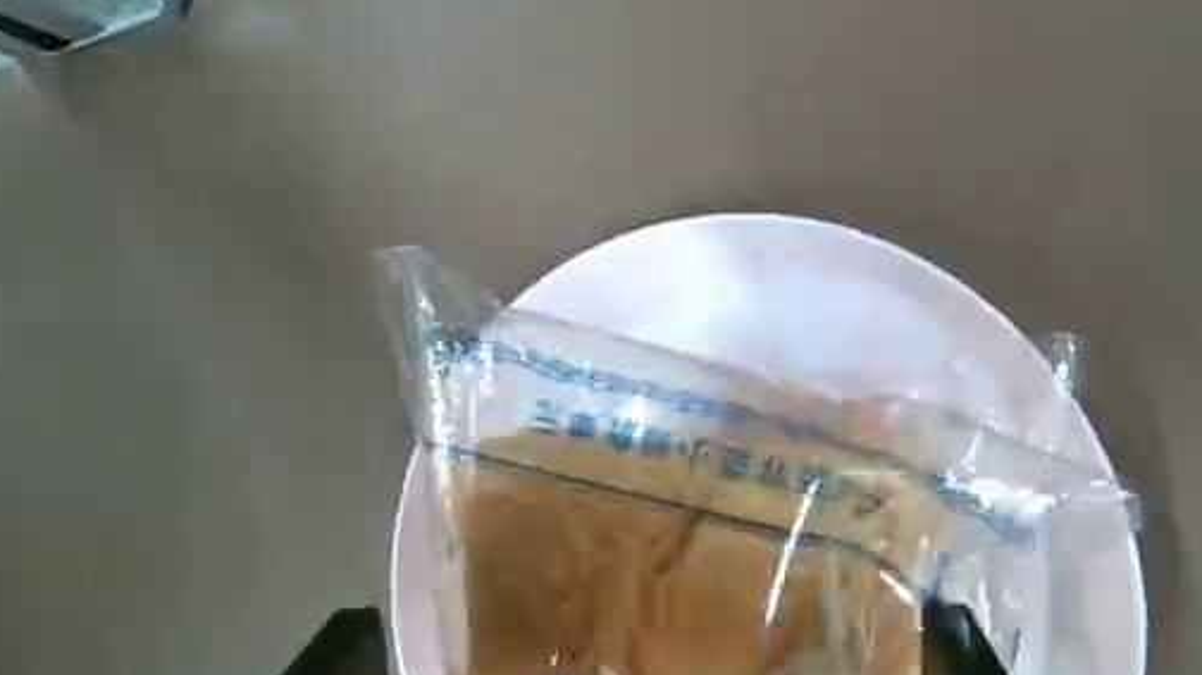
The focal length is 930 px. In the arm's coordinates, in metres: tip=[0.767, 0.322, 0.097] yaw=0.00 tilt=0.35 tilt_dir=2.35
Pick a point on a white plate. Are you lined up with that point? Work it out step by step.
White plate: at (785, 296)
Spot straight below the gripper: (680, 597)
Error right in the picture: about 0.009 m
Error up in the picture: about 0.062 m
Picture right, in the arm's axes = (cos(yaw), sin(yaw)) = (cos(0.00), sin(0.00)) = (1.000, 0.000)
Picture up, in the arm's axes = (-sin(yaw), cos(yaw)) = (0.000, 1.000)
Move = error right * picture right + error up * picture up = 0.009 * (1.000, 0.000) + 0.062 * (0.000, 1.000) = (0.009, 0.062) m
New position = tip + move = (0.767, 0.322) + (0.009, 0.062) = (0.776, 0.384) m
Length of the move = sqrt(0.009^2 + 0.062^2) = 0.063 m
Lined up (within 0.02 m)? 0.063 >= 0.02, so no
